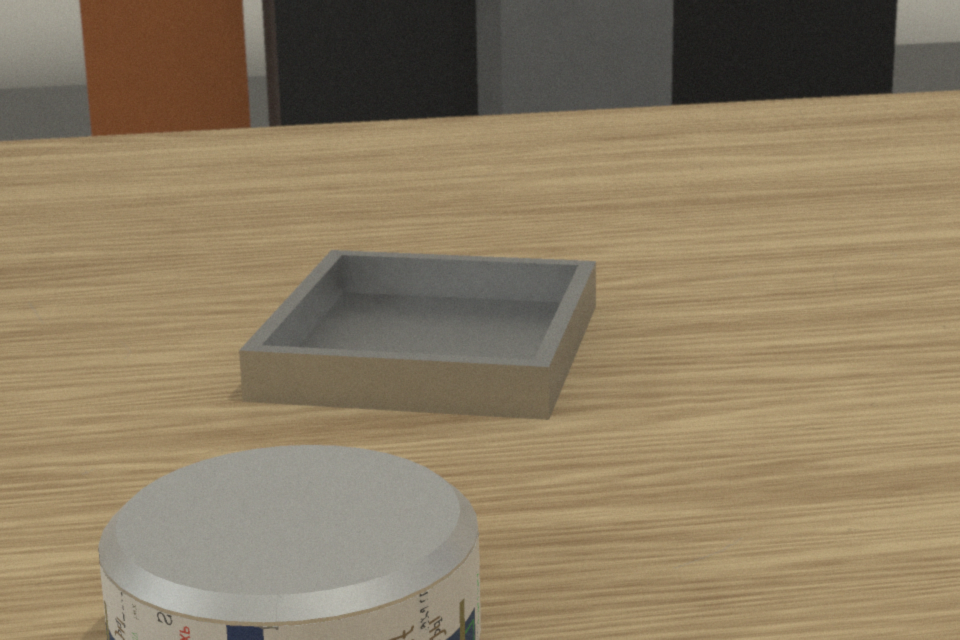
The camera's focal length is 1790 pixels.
The tray at x=424, y=322 has a depth from the camera of 617 mm.
The range from the camera to the spot at pixel x=254, y=89 is 4900 mm.
From the camera, the spot at pixel x=434, y=120 is more distant than the can at x=294, y=551 by 534 mm.
As far as I can tell, the spot at pixel x=357, y=436 is 532 mm from the camera.
